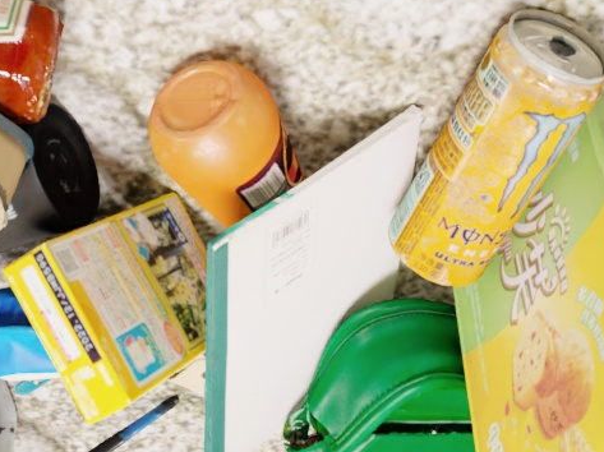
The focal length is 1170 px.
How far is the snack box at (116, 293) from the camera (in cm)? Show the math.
Opposite edges: (35, 333), (204, 242)
Physical span: about 10.0 cm
Span in the image = sqrt((204 - 35)^2 + (333 - 242)^2) = 192 px
Distance = focal length * physical span / span in the image = 1170 * 10.0 / 192 = 60.9 cm
